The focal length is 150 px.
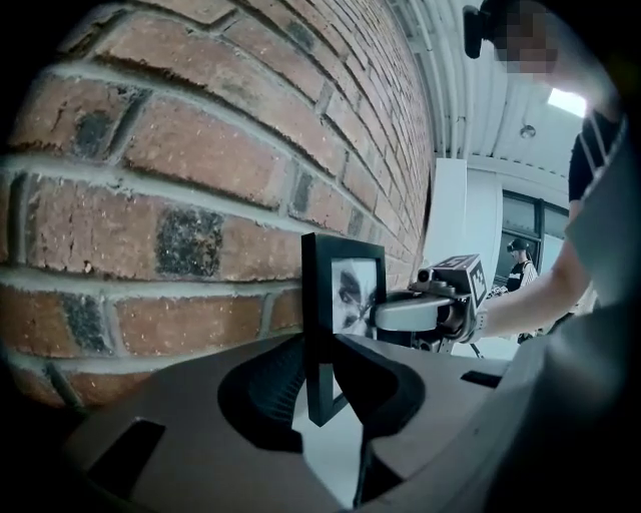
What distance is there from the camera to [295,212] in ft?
0.44

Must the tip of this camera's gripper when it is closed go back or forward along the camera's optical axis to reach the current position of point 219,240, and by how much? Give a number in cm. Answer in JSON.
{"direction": "back", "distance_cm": 2.1}

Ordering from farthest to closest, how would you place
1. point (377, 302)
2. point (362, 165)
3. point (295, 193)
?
point (362, 165)
point (377, 302)
point (295, 193)

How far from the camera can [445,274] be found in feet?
0.58

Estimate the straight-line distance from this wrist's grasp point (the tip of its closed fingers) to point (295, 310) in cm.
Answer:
6.2

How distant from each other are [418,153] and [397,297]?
72.5 cm

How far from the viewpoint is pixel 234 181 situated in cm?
8.7

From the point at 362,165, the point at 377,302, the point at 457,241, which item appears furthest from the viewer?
the point at 457,241

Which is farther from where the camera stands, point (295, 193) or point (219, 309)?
point (295, 193)

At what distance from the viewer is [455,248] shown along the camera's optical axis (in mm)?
912

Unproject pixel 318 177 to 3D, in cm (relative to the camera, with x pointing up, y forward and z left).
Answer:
(7.7, 14.4, 0.1)

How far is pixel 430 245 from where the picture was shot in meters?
1.03

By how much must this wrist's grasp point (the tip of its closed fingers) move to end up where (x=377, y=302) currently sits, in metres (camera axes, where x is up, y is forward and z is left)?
(0.002, 0.042, -0.053)

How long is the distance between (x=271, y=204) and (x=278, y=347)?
101mm

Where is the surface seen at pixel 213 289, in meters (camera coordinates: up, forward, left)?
(-0.025, 0.091, 0.074)

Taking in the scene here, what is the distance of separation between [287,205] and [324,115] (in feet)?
0.36

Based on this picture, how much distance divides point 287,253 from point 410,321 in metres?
0.14

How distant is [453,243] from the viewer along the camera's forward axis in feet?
3.03

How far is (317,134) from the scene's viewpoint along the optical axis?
12.8 cm

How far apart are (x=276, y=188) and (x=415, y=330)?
0.632ft

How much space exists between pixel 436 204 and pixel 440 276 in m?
1.20

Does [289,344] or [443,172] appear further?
[443,172]

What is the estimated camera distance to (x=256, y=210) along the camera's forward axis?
0.343 feet

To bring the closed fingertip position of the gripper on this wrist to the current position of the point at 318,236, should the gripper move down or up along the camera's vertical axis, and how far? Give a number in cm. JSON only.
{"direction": "up", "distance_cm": 6.5}

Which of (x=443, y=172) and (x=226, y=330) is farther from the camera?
(x=443, y=172)

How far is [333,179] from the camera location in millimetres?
161

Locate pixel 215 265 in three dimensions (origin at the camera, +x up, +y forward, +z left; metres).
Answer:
(-0.008, 0.090, 0.070)
